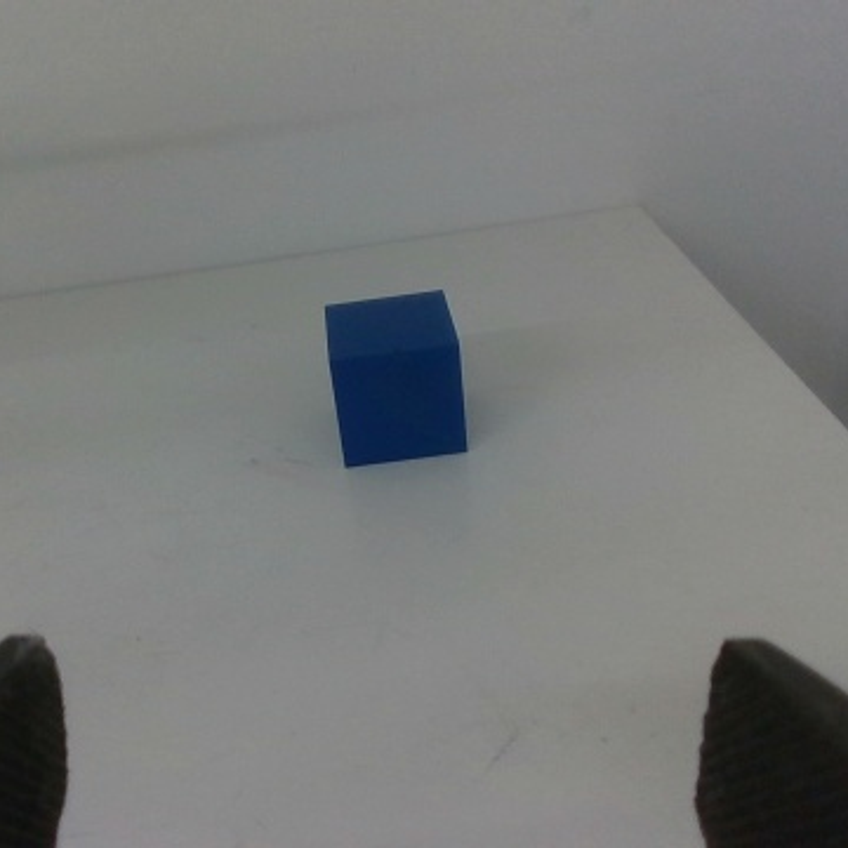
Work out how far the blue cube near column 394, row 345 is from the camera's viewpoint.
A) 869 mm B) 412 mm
B
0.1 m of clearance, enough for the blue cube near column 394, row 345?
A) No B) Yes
B
